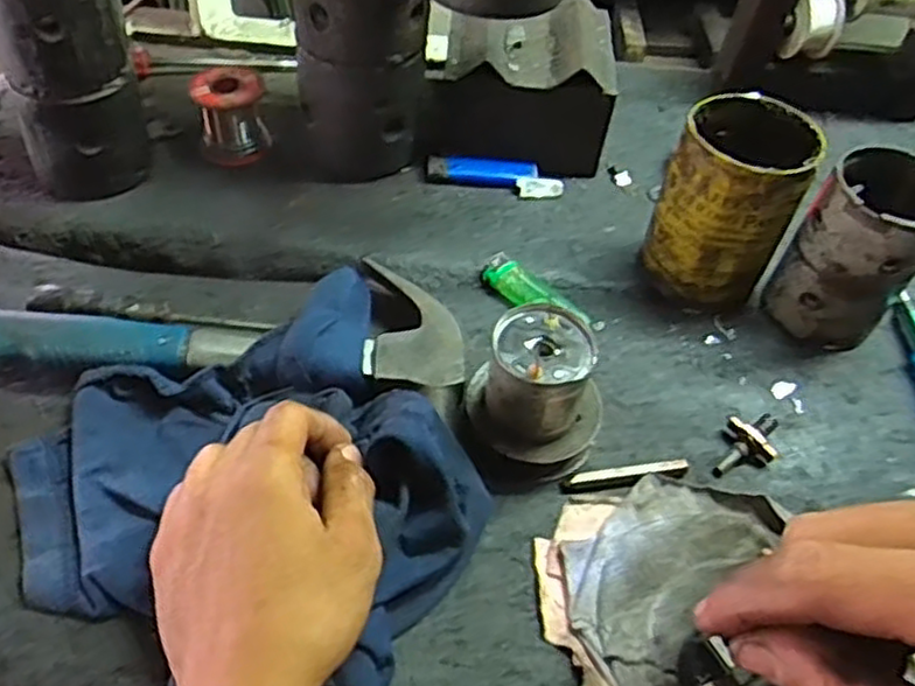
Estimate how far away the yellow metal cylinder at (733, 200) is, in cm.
49.1
